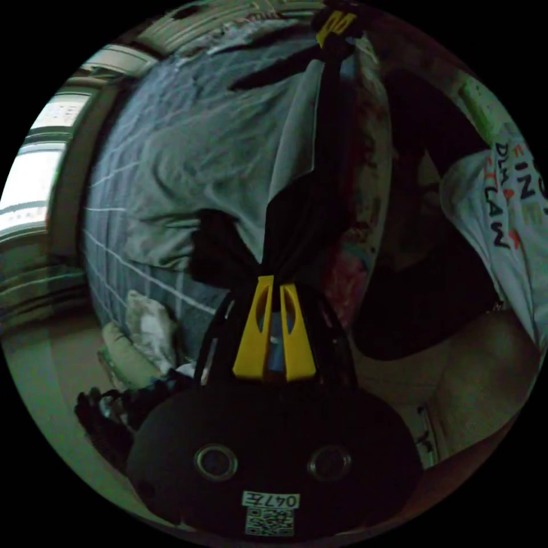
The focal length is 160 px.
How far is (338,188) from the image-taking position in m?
0.23

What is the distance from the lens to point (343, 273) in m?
0.26

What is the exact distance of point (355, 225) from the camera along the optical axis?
246 millimetres

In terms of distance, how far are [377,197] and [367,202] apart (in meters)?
0.03

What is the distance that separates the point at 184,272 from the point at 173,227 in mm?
121

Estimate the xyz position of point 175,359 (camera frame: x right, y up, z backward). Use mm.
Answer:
(-324, -260, -421)

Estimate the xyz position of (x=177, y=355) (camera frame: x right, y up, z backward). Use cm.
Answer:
(-31.5, -24.4, -42.2)

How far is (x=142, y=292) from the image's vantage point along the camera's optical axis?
1.449 feet

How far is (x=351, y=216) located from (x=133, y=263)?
26.63 inches

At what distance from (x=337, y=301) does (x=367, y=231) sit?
13.6cm

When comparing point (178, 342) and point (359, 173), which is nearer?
point (359, 173)

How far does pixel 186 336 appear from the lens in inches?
15.48

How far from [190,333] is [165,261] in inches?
8.11

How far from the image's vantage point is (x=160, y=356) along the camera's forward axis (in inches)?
16.24

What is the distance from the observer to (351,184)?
22.9cm

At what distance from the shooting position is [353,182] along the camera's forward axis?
228mm

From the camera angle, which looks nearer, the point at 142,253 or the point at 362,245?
the point at 362,245

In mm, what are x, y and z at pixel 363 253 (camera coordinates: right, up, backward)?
(153, 45, -257)

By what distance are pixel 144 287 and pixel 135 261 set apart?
10.7 centimetres

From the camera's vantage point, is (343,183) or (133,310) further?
(133,310)

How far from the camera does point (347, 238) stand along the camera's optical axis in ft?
0.82
